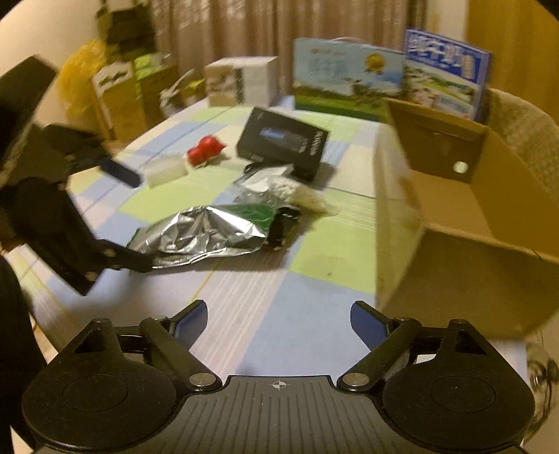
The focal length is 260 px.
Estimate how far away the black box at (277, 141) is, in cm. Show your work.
Physical span ≈ 12.1 cm
Endpoints: (243, 129), (321, 157)
Apparent span = √((321 − 243)² + (157 − 129)²) = 83 px
Distance from the camera = focal length × physical span ÷ apparent span = 260 × 12.1 ÷ 83 = 37.9 cm
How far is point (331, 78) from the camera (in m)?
0.545
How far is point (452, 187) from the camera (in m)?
0.396
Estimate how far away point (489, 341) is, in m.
0.200
